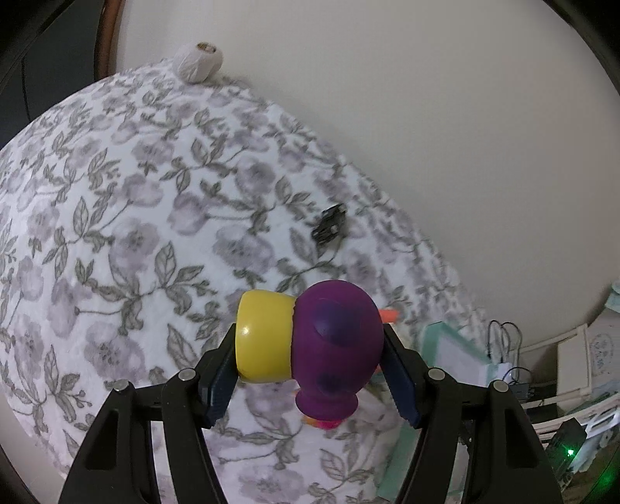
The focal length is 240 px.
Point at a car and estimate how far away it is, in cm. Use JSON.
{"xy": [329, 229], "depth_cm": 30.1}
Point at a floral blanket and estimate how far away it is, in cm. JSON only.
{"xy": [116, 233], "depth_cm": 20.4}
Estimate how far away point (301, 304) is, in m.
0.09
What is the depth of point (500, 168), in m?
0.30
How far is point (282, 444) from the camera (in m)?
0.20
